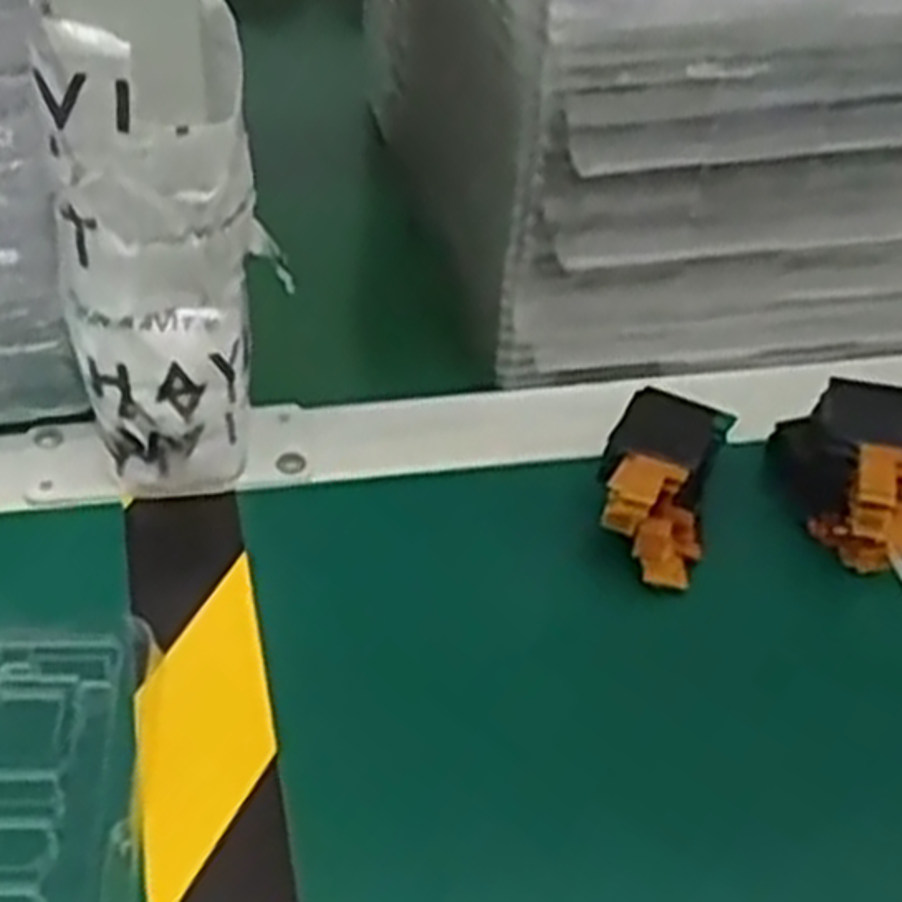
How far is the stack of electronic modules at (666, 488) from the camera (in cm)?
42.5
